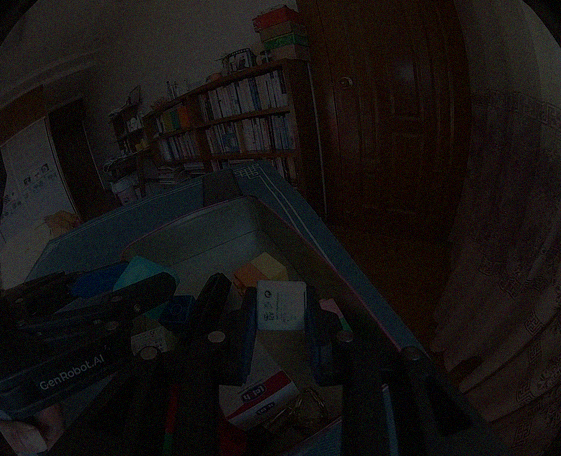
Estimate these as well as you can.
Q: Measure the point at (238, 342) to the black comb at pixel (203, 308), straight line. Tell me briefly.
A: Somewhere around 111mm.
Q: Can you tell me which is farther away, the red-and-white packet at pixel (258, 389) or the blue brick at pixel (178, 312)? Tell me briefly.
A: The blue brick.
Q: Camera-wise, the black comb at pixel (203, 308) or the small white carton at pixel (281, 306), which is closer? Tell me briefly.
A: The small white carton is closer.
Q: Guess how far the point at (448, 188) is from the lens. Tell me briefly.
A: Its depth is about 960mm.
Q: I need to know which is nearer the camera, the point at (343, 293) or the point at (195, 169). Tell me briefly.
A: The point at (343, 293) is the nearer one.
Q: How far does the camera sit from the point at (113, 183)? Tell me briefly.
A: Estimated at 2469mm.
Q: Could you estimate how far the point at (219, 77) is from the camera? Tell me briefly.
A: Estimated at 1175mm.
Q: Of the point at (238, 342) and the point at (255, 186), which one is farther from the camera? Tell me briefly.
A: The point at (255, 186).
